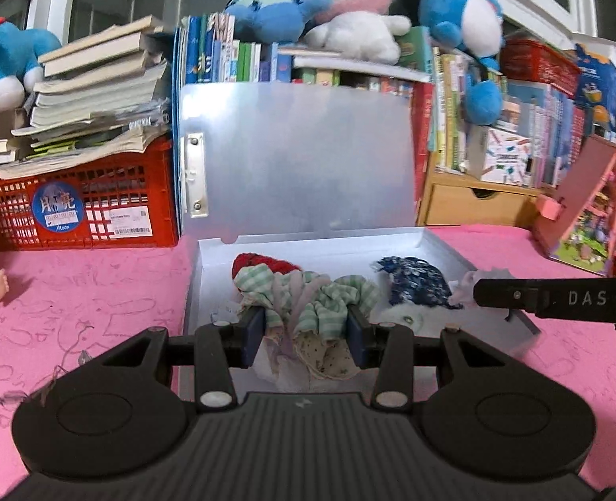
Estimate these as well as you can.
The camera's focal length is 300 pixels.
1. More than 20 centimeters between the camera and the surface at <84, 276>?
Yep.
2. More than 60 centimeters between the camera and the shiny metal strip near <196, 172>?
Nope.
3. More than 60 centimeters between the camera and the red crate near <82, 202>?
Nope.
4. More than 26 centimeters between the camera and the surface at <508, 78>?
Yep.
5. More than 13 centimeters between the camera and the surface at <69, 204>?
Yep.
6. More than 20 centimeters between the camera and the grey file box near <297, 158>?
Yep.
